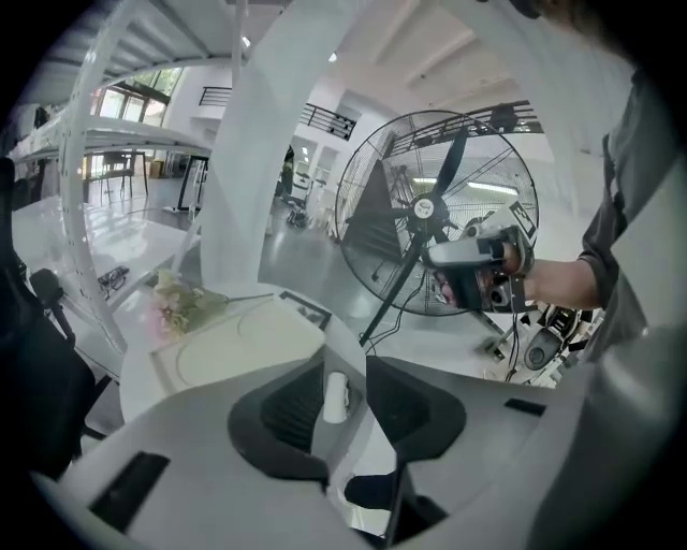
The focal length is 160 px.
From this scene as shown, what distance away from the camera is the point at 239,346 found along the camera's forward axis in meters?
0.206

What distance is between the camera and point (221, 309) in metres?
0.303

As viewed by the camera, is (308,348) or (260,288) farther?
(260,288)

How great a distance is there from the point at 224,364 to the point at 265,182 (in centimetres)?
55.3

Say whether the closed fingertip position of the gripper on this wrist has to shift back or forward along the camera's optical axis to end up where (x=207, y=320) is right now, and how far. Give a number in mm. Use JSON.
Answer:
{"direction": "forward", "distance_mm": 156}

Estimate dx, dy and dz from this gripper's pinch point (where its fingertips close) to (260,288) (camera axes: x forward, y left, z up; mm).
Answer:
(327, 246, 16)

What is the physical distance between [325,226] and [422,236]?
271.3 centimetres

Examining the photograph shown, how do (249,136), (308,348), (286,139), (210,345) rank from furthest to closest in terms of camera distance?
1. (286,139)
2. (249,136)
3. (308,348)
4. (210,345)

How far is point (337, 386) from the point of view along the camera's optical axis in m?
0.254

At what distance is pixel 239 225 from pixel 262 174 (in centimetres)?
20.1

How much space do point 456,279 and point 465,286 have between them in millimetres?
17

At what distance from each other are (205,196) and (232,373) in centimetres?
60.8

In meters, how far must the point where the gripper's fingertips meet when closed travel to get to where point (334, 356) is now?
0.194

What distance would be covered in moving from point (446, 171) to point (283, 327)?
656 mm

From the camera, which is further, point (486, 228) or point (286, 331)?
point (286, 331)

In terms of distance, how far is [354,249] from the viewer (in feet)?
2.439

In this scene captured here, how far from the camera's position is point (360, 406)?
0.244 m

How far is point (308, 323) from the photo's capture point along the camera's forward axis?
29.1 cm

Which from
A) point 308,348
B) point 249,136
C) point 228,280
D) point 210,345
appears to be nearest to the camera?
point 210,345

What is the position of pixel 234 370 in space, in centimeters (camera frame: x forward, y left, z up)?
(17.4, 14.4, -12.6)

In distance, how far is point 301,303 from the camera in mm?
442

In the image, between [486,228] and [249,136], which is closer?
[486,228]

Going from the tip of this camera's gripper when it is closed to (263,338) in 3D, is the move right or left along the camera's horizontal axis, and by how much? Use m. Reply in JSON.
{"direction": "left", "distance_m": 0.135}

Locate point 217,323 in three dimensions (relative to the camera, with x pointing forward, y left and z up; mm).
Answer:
(219, 204, -79)

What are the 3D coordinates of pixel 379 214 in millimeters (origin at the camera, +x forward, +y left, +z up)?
(622, -146, 247)

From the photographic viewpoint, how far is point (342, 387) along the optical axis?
0.255 m

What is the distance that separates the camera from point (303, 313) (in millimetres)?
417
